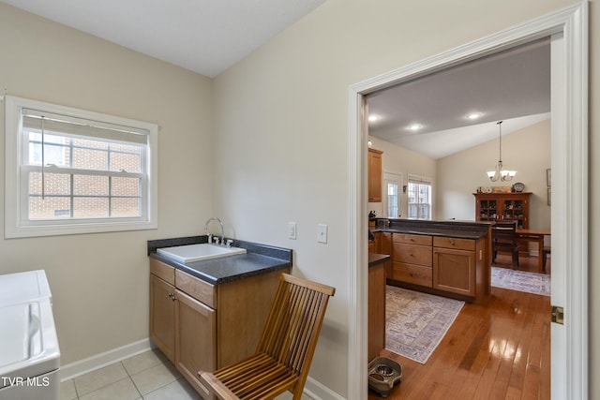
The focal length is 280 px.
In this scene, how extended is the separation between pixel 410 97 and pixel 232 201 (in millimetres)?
2327

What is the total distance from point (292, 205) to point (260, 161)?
55cm

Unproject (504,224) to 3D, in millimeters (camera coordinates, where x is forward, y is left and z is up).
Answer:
(5660, -4188, -498)

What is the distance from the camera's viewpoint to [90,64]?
2.21 m

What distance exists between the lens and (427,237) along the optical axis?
395 centimetres

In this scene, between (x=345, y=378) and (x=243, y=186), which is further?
(x=243, y=186)

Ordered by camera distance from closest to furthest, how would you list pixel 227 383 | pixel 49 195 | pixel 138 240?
pixel 227 383
pixel 49 195
pixel 138 240

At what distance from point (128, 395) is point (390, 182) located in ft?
19.3

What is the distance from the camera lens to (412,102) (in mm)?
3346

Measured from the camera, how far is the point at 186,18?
78.2 inches

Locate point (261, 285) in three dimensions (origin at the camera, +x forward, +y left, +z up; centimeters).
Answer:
(192, 27, -59)

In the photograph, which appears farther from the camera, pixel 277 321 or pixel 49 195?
pixel 49 195

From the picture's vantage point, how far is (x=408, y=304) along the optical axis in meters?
3.61

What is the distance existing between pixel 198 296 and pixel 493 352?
2.59m

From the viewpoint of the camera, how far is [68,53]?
2.11 m

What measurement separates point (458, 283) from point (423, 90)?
2.53 meters

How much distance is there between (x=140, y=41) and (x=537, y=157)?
9091mm

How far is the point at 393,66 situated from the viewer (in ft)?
4.94

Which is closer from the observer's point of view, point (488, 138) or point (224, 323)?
point (224, 323)

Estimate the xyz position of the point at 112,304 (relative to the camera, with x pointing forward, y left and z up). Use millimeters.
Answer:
(2332, 1583, -884)

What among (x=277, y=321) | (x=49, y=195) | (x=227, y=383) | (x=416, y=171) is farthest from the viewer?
(x=416, y=171)

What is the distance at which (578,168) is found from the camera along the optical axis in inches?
38.7

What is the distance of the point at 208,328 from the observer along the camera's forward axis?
5.63 feet
